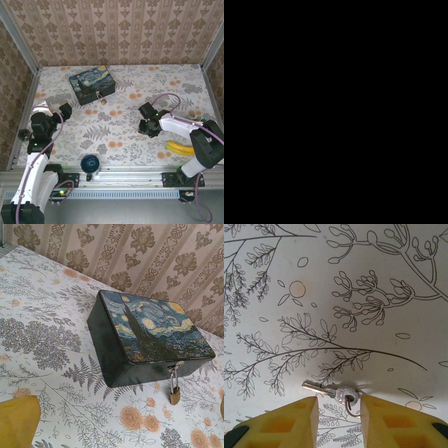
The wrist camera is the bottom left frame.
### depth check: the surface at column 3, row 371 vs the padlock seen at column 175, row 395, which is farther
Of the surface at column 3, row 371 and the padlock seen at column 175, row 395, the one sitting further away is the padlock seen at column 175, row 395.

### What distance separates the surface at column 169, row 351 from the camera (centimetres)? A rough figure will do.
The depth of the surface at column 169, row 351 is 33 centimetres.

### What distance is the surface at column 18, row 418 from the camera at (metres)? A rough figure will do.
The surface at column 18, row 418 is at a depth of 0.08 metres.

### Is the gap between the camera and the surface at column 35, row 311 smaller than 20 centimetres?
No

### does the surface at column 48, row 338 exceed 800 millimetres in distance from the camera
No

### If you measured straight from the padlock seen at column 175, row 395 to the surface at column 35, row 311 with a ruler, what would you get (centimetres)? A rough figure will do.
The real-world distance between the padlock seen at column 175, row 395 and the surface at column 35, row 311 is approximately 33 centimetres.

